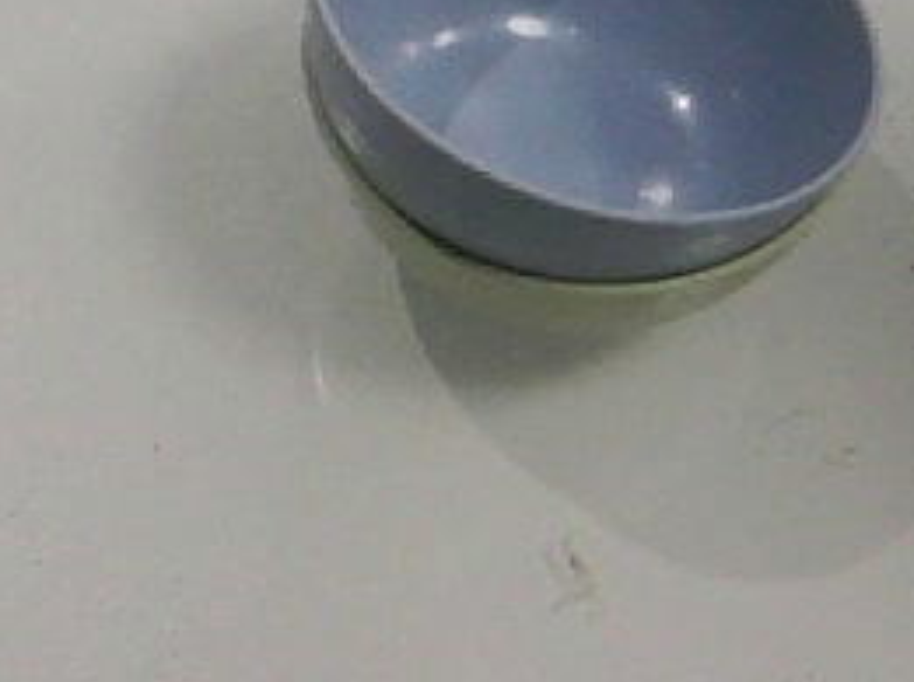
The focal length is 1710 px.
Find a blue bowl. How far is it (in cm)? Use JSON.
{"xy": [583, 54], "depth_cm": 44.7}
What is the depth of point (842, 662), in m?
0.392
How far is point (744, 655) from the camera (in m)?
0.392
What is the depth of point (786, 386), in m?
0.425
